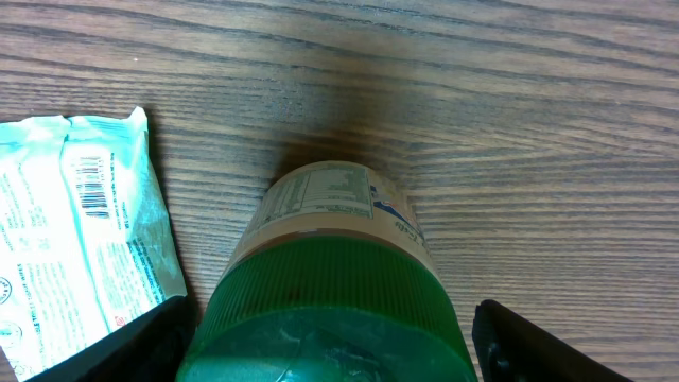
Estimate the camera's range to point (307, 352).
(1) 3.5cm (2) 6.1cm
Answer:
(2)
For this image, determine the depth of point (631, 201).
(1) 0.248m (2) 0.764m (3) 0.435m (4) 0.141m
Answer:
(4)
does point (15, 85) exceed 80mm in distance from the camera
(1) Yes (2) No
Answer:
(1)
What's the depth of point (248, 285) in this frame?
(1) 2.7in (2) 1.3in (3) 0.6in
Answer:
(1)
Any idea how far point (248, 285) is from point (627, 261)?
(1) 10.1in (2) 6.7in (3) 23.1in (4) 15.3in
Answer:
(2)
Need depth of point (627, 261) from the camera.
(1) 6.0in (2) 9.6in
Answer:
(1)
